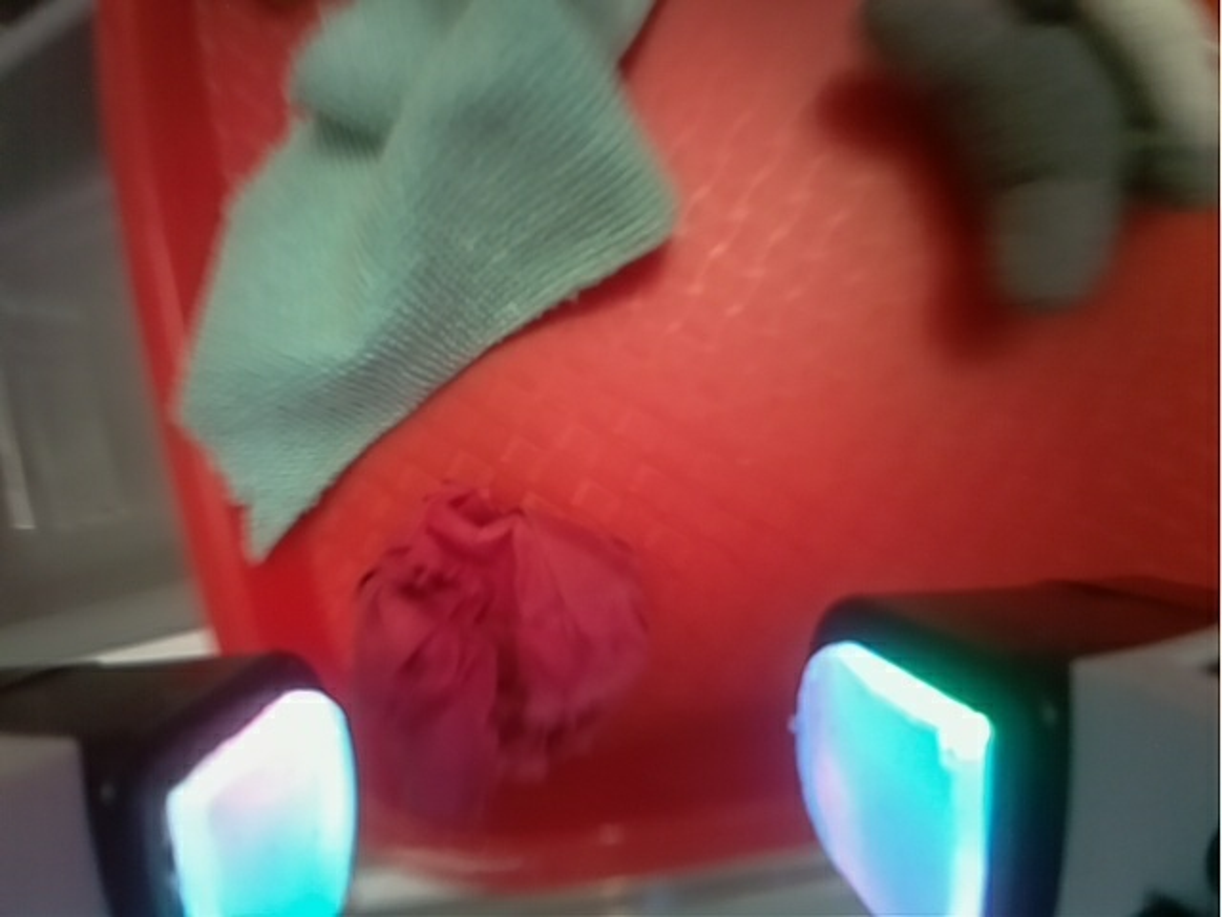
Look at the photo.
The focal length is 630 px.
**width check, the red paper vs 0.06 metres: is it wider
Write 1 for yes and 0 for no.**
0

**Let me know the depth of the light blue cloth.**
0.097 metres

